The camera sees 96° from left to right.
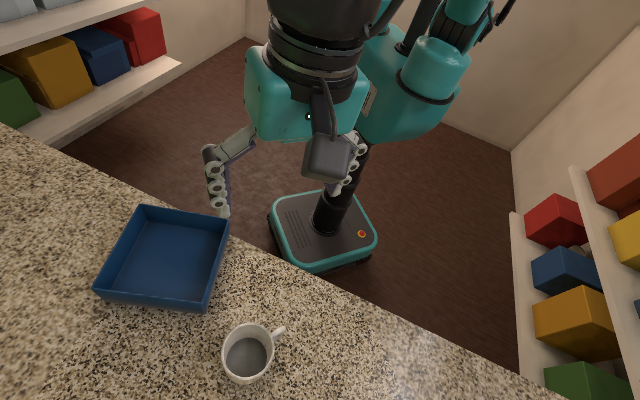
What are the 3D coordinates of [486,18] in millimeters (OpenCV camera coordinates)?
(357, -389, 623)

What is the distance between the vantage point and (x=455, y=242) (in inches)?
82.94

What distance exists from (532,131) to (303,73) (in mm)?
3368

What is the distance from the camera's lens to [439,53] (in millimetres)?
686

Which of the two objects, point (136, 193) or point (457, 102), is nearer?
point (136, 193)

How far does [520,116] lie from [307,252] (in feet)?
8.388

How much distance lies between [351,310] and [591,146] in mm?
2277

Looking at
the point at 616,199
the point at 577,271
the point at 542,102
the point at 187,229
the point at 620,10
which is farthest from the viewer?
the point at 542,102

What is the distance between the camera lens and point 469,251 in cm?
208.5

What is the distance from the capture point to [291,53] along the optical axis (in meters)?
0.175

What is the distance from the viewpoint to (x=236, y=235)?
1.748 metres

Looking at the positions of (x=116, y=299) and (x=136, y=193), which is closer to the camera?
(x=116, y=299)

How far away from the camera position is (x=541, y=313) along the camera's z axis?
127.3cm

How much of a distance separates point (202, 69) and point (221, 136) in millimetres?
916

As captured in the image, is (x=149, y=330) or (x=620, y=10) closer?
(x=149, y=330)

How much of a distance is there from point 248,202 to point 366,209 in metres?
0.831

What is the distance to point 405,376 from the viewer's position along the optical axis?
24.54 inches

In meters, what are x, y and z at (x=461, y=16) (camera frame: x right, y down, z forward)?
(0.292, -0.378, 0.600)

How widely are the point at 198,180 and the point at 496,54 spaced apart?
2.634 meters

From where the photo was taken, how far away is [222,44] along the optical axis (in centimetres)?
292.1

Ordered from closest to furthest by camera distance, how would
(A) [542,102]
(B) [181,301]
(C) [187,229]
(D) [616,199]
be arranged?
1. (B) [181,301]
2. (C) [187,229]
3. (D) [616,199]
4. (A) [542,102]

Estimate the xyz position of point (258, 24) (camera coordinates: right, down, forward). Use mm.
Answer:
(-651, -1858, 3078)

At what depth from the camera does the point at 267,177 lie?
2076 millimetres
